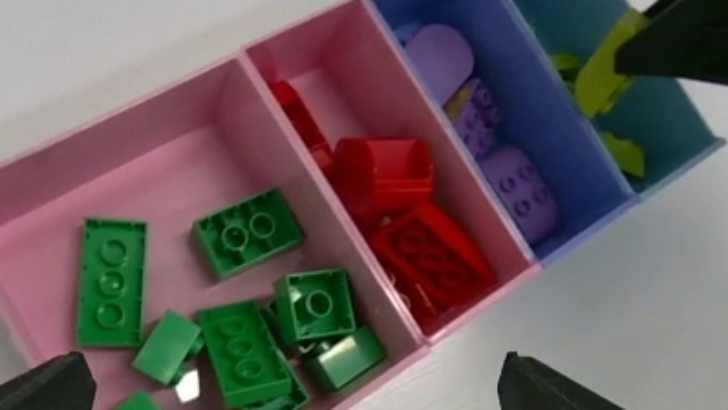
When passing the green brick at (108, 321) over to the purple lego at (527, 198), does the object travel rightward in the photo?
Yes.
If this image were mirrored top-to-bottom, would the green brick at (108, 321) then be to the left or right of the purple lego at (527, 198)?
Left.
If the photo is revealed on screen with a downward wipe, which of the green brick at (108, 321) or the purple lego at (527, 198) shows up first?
The purple lego.
